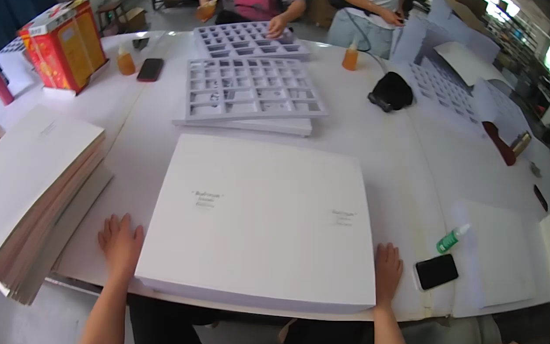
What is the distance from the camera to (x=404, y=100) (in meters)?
1.03

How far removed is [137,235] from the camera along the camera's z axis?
0.53 meters

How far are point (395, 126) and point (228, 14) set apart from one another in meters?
1.10

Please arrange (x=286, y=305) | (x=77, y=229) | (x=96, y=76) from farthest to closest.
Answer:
1. (x=96, y=76)
2. (x=77, y=229)
3. (x=286, y=305)

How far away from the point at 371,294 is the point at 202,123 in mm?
603

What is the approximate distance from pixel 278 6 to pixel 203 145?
112.9 cm

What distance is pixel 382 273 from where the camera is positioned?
547mm

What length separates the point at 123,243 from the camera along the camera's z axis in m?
0.49

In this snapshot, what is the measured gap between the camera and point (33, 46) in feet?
2.17

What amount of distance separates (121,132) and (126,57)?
0.38m

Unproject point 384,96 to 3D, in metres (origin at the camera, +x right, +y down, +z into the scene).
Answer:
(0.449, -0.310, 0.997)

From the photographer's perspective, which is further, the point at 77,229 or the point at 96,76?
the point at 96,76

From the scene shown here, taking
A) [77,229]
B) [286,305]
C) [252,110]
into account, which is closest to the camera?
[286,305]

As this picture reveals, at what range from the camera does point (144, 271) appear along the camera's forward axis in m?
0.39

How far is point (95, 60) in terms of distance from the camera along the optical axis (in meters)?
0.87

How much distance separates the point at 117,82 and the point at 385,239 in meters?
1.09

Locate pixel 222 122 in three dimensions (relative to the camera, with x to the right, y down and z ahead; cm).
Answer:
(-14.3, -14.1, 74.5)

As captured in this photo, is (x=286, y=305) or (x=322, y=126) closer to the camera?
(x=286, y=305)

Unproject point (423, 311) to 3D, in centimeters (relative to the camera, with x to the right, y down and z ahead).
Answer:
(39.2, 32.0, 53.4)

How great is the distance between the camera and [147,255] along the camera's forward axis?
1.339ft

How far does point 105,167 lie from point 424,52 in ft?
8.14

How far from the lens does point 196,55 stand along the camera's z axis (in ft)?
3.29
